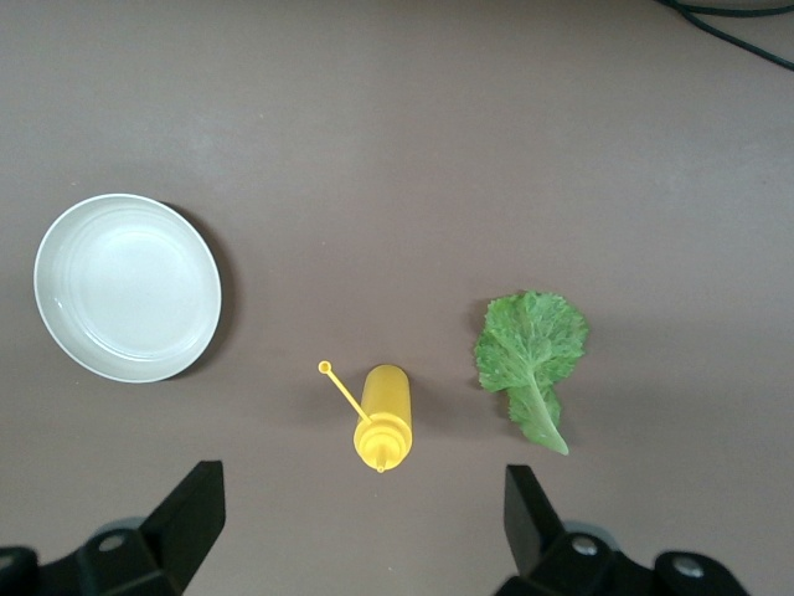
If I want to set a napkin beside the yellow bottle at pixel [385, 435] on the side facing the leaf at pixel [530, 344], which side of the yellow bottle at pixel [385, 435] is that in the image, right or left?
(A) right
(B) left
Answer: A
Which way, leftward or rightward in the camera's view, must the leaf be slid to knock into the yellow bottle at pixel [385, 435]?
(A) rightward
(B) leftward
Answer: B
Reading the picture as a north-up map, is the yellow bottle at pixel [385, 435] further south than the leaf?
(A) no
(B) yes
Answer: B
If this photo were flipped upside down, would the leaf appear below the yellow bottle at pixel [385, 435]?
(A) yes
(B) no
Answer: A
